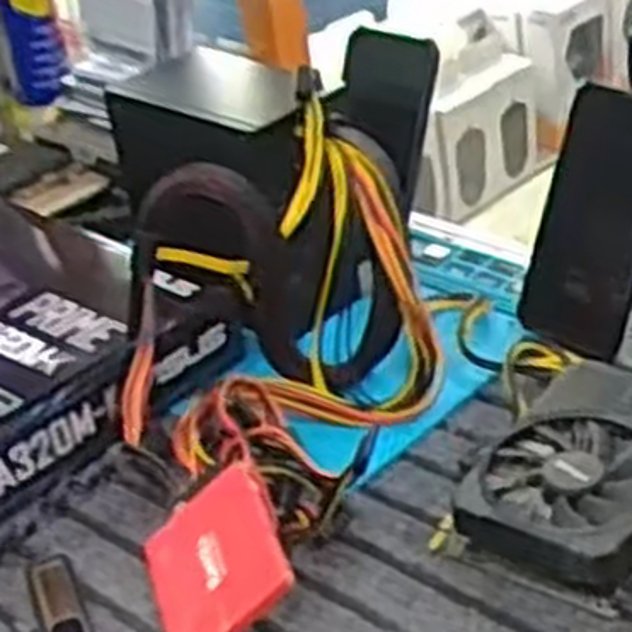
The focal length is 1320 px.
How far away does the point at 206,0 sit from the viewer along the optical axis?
1.07 metres

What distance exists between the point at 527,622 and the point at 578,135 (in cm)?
34.0

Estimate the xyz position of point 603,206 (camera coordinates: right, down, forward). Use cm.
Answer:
(18.9, -7.2, 85.3)

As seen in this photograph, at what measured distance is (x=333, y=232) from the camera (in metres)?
0.79

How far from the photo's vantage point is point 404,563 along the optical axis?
2.237 feet

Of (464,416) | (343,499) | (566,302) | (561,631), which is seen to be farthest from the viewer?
(566,302)

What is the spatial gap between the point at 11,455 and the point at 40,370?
0.232 feet

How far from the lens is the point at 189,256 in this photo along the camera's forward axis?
797 millimetres

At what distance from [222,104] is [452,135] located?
34.1 cm

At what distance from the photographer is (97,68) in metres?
1.14

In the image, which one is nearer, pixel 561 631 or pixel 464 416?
pixel 561 631

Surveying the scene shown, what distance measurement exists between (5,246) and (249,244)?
0.54 metres

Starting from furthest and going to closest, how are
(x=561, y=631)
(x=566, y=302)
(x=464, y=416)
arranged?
1. (x=566, y=302)
2. (x=464, y=416)
3. (x=561, y=631)

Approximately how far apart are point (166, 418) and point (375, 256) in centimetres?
16.4

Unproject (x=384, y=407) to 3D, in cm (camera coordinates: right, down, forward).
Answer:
(4.1, 5.6, 79.7)

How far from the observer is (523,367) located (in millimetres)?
790

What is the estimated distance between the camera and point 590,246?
864 millimetres

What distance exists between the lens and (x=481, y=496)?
67.0cm

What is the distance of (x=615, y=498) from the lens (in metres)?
0.65

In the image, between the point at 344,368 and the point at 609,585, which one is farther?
the point at 344,368

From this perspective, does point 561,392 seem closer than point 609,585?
No

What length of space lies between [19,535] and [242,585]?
156mm

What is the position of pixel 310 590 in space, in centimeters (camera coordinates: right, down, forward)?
(-0.2, 14.0, 67.5)
